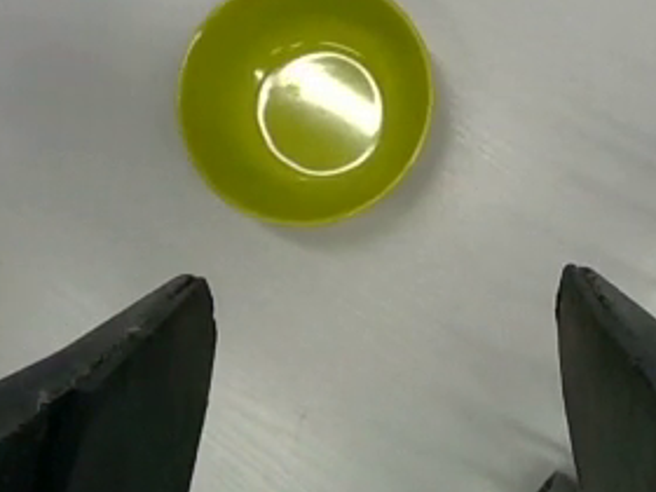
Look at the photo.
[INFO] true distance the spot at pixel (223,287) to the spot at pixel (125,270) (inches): 1.9
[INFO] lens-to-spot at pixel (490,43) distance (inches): 16.9
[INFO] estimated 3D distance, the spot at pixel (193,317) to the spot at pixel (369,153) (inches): 11.8
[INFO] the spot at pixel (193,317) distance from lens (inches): 5.4
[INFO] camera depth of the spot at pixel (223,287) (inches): 17.6
